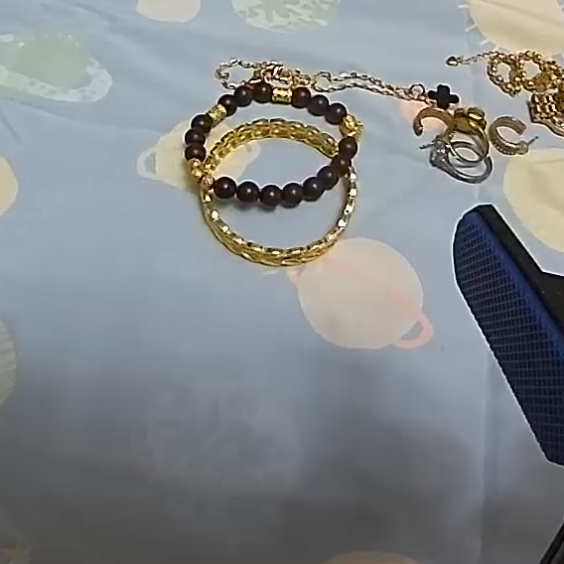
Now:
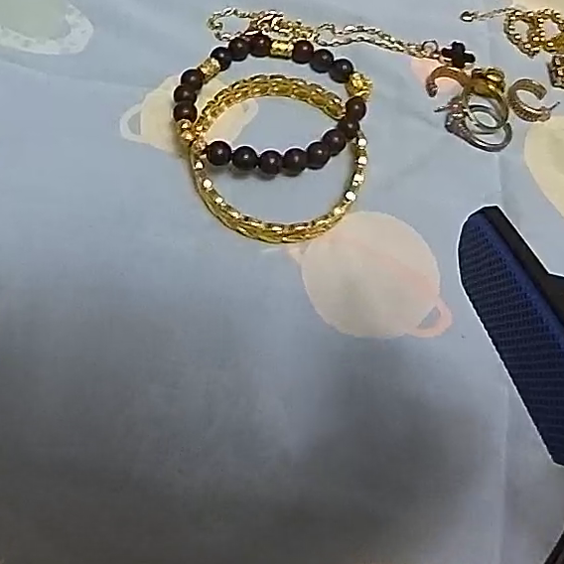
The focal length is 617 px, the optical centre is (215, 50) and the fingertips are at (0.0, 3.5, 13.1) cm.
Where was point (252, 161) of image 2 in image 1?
[254, 195]
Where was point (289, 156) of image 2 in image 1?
[287, 190]
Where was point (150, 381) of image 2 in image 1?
[162, 390]
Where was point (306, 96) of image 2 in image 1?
[303, 137]
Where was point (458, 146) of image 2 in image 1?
[441, 179]
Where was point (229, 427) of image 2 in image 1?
[233, 429]
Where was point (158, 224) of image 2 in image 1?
[170, 252]
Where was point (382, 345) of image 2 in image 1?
[371, 355]
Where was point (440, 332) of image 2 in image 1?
[422, 343]
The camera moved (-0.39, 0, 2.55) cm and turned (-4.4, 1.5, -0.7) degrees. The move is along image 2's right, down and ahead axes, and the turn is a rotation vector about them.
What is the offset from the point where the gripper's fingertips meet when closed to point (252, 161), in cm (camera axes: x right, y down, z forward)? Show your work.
Same point in image 1: (254, 195)
Lens distortion: too large to triangulate
Estimated depth ≈ 19.3 cm
Right of the camera = (x - centre x) × depth / focal length = (252 - 215) × 19.3 / 617 = 1.2 cm
Down from the camera = (y - centre y) × depth / focal length = (161 - 50) × 19.3 / 617 = 3.5 cm
Offset = (right, down, depth) - fingertips = (1.2, 3.5, 19.3) - (0.0, 3.5, 13.1) = (1.2, 0.0, 6.2) cm
Between the fingers? no
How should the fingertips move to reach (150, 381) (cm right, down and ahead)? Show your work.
Same point in image 1: (162, 390)
Lens distortion: too large to triangulate
Estimated depth ≈ 15.1 cm
Right of the camera ≈ -1.8 cm
Down from the camera ≈ 9.1 cm
Offset = (right, down, depth) - fingertips = (-1.8, 9.1, 15.1) - (0.0, 3.5, 13.1) = (-1.8, 5.6, 2.0) cm
Between the fingers? no
